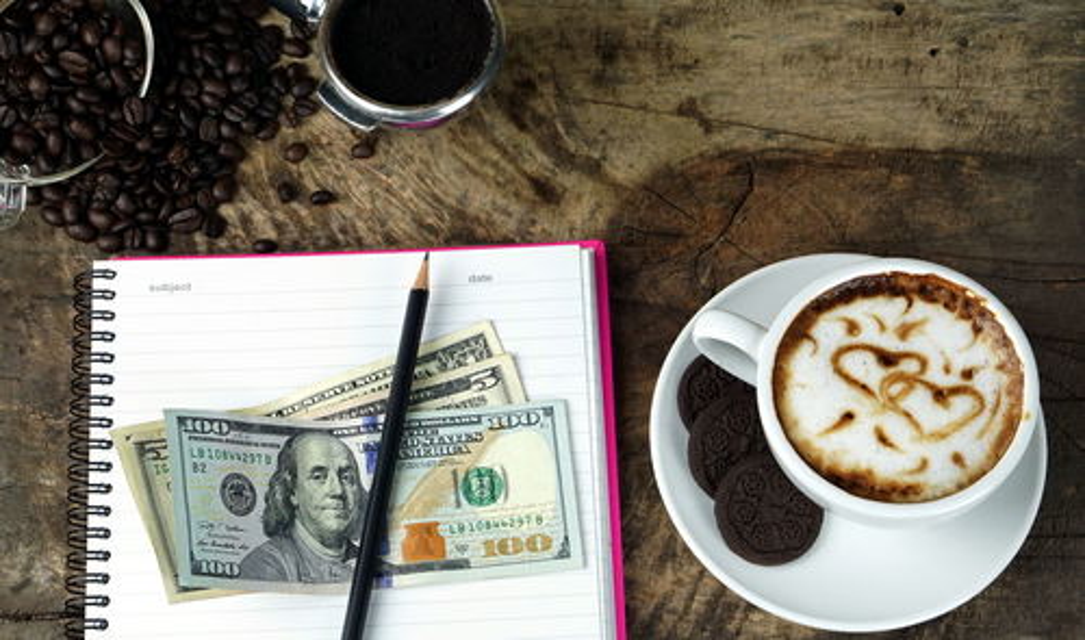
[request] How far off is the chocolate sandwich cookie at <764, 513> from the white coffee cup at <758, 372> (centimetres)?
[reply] 6.6 centimetres.
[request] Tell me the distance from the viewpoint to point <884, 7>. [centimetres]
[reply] 70.1 centimetres.
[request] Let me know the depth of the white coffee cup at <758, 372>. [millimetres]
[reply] 592 millimetres.
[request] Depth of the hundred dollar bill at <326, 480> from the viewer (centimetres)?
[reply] 67.3 centimetres.
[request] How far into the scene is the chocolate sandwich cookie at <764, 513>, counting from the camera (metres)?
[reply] 0.632 metres.
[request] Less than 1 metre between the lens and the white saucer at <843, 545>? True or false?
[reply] True.
